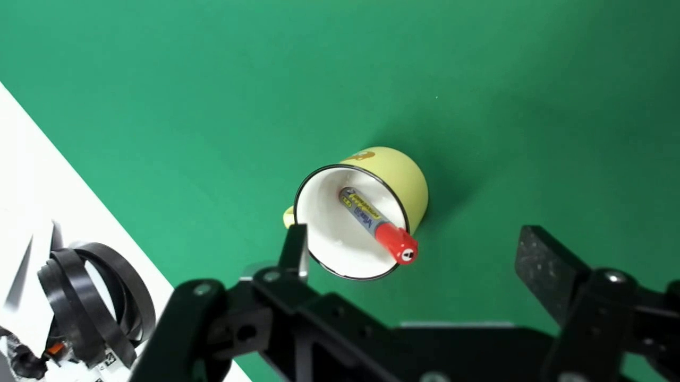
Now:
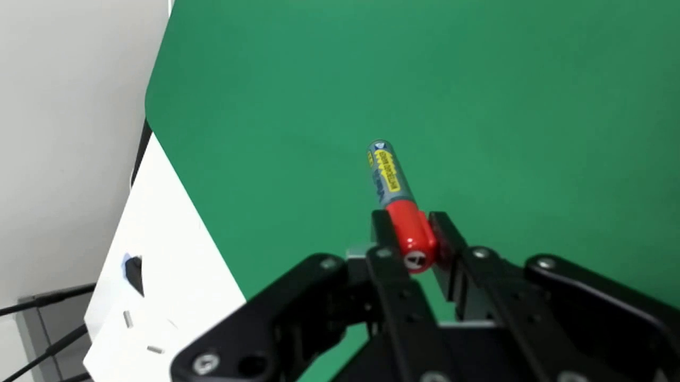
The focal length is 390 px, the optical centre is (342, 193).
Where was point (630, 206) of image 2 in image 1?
[413, 35]
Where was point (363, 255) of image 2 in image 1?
on the gripper
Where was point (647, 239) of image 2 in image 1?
[425, 68]
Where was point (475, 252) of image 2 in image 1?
on the gripper
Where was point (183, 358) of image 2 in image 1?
on the gripper
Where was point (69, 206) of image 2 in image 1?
out of view
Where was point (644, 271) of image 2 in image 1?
[421, 99]
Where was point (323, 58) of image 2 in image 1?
out of view
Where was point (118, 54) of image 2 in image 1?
out of view
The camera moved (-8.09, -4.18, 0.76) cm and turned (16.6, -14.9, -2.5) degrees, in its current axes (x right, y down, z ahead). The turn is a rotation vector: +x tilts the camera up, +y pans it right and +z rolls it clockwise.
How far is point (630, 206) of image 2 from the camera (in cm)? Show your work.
Same point in image 1: (413, 35)
Lens distortion: small
Corrected for the turn = (413, 35) rotated by (-16.6, 14.9, 2.5) degrees = (521, 154)
Shift in x = 521 - 630 = -109 px
Pixels from centre = 521 - 342 = 179 px
Depth = (focal length · move right - pixels from centre · move ahead) / shift = (390 · (-8.09) - 179 · 0.76) / (-109) = (-3155.1 - 136.04) / (-109) = -3291.14 / (-109) = 30.2 cm
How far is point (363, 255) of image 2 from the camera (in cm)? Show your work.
Same point in image 1: it moves with the camera, so can't triangulate
Depth ≈ 13.2 cm
